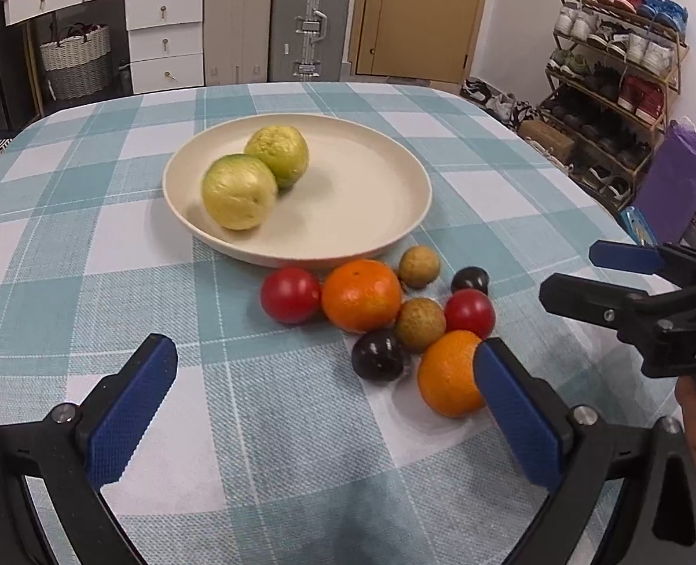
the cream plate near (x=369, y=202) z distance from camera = 298 millimeters
